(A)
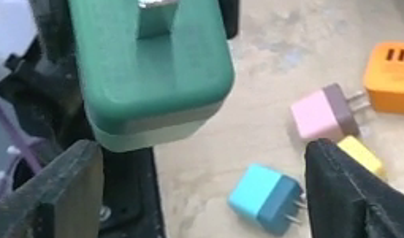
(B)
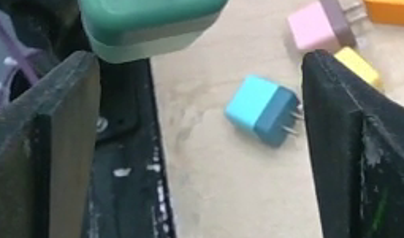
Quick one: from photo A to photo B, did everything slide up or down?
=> Up.
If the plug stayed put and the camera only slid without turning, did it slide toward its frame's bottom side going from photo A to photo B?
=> Yes.
